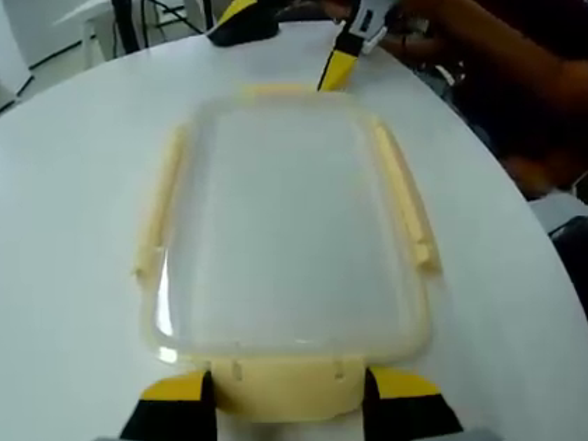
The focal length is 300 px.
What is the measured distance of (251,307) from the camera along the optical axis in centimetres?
13.7

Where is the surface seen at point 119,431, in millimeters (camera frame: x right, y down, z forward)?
(-83, 100, 95)

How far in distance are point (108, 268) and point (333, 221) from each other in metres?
0.135

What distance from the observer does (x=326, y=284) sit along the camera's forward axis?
0.144 m

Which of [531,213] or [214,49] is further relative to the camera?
[214,49]

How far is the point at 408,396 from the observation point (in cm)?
7.9

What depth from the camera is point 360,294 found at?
14.1 cm

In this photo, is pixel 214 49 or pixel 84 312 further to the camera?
pixel 214 49

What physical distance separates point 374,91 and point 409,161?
0.097m

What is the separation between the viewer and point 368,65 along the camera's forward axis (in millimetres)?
290

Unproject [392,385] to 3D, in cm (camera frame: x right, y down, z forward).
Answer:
(3.5, 5.7, 8.7)

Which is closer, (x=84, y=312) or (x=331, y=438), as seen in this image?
(x=331, y=438)

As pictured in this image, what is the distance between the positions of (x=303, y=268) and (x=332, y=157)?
3.34 inches

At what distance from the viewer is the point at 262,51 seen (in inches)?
12.13

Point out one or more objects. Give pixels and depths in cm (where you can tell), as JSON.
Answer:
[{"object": "dark red sleeve", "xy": [542, 11]}, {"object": "storage box", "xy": [279, 231], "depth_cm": 16.2}, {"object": "white round table", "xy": [13, 266]}]

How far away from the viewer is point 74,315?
0.128 metres

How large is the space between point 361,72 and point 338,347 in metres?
0.268

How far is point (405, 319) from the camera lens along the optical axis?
0.437 feet
